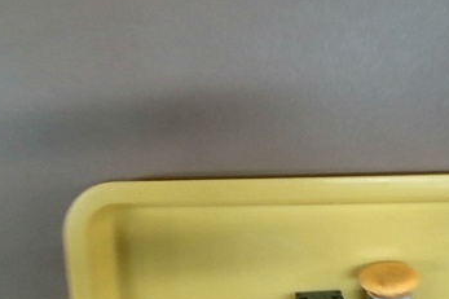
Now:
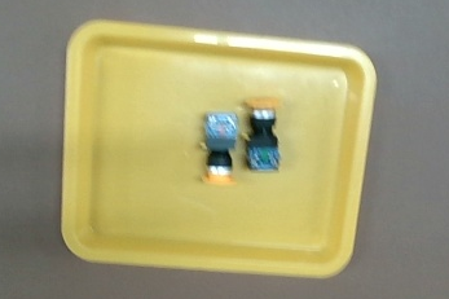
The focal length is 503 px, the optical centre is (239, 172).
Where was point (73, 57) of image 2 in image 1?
[74, 237]
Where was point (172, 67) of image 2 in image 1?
[234, 228]
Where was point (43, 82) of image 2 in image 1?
[42, 267]
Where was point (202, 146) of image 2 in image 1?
out of view
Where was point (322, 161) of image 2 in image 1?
out of view
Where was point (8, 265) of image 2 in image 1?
out of view
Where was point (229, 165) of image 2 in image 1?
out of view
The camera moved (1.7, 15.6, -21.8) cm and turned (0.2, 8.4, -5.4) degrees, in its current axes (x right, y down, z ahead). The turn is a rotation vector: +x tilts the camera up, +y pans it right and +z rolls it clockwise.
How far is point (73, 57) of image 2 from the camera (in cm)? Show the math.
Match in image 1: (74, 237)
Lens distortion: small
With the camera's turn undone = (74, 237) rotated by (-0.2, -8.4, 5.4) degrees = (-18, 223)
Disparity in y = 223 − 57 = 166 px
Pixels from centre = 223 − 172 = 51 px
Depth = (focal length × move down − pixels from centre × move ahead) ÷ disparity = (503 × 15.6 − 51 × (-21.8)) ÷ 166 = (7846.8 − (-1111.8)) ÷ 166 = 8958.6 ÷ 166 = 54.0 cm
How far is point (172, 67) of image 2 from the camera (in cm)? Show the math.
Match in image 1: (234, 228)
Lens distortion: small
With the camera's turn undone = (234, 228) rotated by (-0.2, -8.4, 5.4) degrees = (154, 226)
Disparity in y = 226 − 67 = 159 px
Pixels from centre = 226 − 172 = 54 px
Depth = (focal length × move down − pixels from centre × move ahead) ÷ disparity = (503 × 15.6 − 54 × (-21.8)) ÷ 159 = (7846.8 − (-1177.2)) ÷ 159 = 9024 ÷ 159 = 56.8 cm
